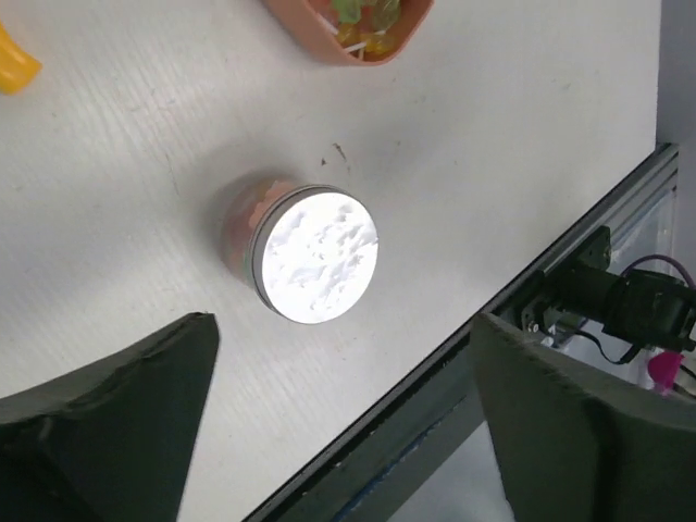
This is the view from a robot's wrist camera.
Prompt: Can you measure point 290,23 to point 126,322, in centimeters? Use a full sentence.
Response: The Euclidean distance from point 290,23 to point 126,322 measures 20.5 cm.

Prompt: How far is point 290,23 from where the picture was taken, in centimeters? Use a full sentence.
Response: From the lens, point 290,23 is about 27.9 cm away.

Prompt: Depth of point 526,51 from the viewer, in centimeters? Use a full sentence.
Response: The distance between the lens and point 526,51 is 43.8 cm.

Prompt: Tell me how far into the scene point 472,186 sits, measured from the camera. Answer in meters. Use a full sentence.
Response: Point 472,186 lies at roughly 0.444 m from the camera.

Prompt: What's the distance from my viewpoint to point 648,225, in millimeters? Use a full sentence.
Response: The z-distance from the camera to point 648,225 is 717 mm.

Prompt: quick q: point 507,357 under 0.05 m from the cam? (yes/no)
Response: No

